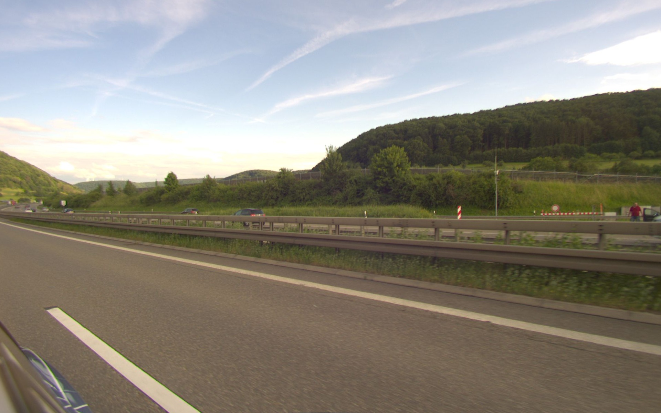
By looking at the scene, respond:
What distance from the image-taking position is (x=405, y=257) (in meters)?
7.57

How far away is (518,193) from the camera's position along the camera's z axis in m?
44.2

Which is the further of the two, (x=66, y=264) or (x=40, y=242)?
(x=40, y=242)

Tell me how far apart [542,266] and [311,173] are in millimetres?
63287

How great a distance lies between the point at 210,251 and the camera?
11.6 meters

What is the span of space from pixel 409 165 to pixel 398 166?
5.52ft

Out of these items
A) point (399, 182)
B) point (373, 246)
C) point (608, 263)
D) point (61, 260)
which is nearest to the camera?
point (608, 263)

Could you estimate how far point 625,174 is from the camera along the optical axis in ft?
156

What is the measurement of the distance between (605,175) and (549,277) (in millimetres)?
54884

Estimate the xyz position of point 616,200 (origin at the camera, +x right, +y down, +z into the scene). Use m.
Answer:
(35.28, -0.59, 41.67)

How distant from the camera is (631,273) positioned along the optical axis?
5196 mm

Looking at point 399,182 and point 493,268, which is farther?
point 399,182

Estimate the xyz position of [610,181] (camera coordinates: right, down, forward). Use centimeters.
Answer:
(4057, -336, 4887)

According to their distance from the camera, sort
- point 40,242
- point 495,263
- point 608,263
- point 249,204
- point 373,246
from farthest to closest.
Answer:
point 249,204 > point 40,242 > point 373,246 > point 495,263 > point 608,263

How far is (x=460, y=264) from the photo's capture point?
21.8 ft

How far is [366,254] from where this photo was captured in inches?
325

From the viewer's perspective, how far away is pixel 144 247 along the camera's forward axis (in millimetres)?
13760

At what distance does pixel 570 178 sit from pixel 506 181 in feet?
42.6

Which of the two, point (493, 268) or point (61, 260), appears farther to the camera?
point (61, 260)

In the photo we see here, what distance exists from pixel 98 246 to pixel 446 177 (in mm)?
42352

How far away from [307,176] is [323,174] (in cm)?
1180

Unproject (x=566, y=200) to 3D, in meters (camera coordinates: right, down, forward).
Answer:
(29.39, -0.56, 41.93)

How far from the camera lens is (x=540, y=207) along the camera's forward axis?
4177 centimetres
